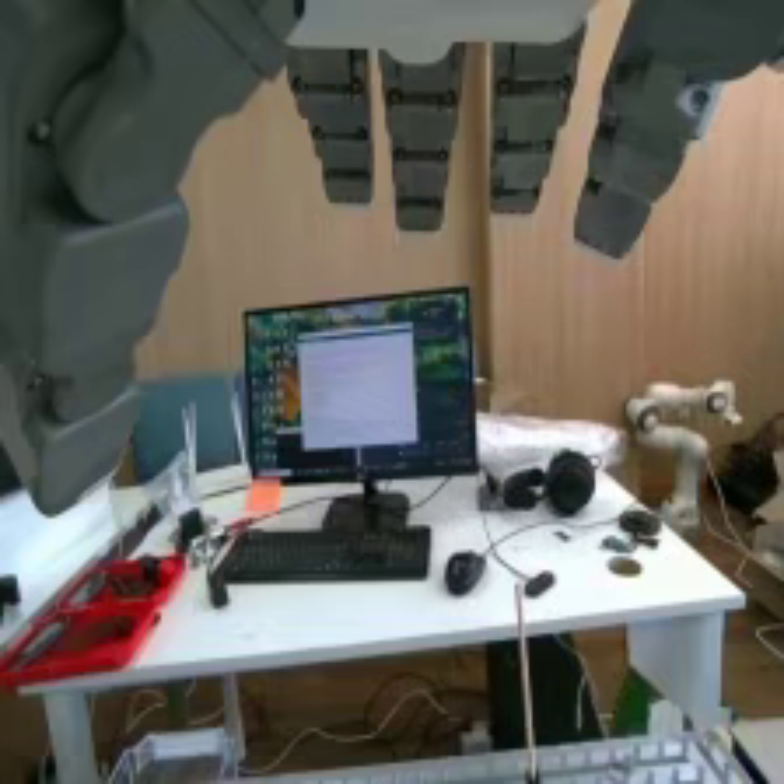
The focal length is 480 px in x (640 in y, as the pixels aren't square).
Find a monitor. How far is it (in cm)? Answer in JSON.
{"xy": [379, 386], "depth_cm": 111.6}
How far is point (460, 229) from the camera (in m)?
2.712
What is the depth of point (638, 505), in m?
1.068
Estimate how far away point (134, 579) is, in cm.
98.0
